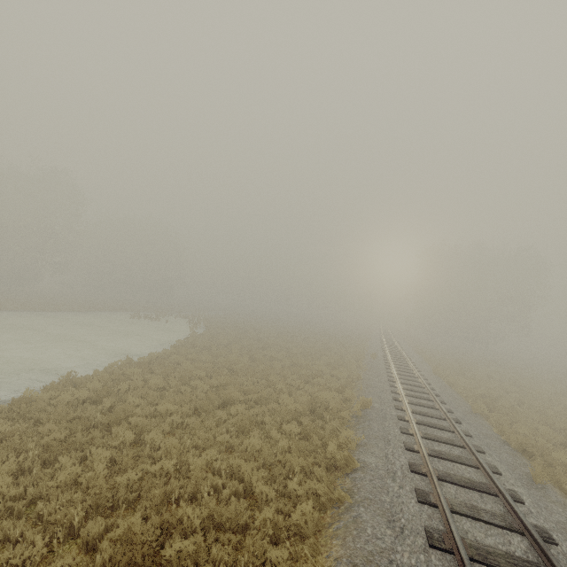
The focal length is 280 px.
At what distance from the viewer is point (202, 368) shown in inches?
591

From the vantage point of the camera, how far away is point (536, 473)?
798 centimetres

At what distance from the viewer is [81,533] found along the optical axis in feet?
15.9

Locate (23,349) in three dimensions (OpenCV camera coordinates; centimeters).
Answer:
(-1589, 403, 1733)

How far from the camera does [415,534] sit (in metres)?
5.35

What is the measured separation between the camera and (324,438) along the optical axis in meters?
8.97

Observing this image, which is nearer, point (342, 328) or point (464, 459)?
point (464, 459)

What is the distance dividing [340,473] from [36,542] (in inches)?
243

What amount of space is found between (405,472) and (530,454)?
6746 mm

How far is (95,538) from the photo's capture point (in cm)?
497

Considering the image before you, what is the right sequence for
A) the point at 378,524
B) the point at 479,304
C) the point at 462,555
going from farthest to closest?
the point at 479,304
the point at 378,524
the point at 462,555

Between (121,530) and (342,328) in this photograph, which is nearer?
(121,530)

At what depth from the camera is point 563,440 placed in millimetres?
11836

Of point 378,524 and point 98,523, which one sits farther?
point 378,524

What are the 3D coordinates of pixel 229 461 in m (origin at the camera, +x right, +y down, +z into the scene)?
(-1.34, 4.45, 7.11)

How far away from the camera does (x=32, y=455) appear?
6.60 metres

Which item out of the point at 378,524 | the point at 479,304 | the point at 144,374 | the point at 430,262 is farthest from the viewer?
the point at 430,262

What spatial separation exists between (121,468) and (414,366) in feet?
70.9
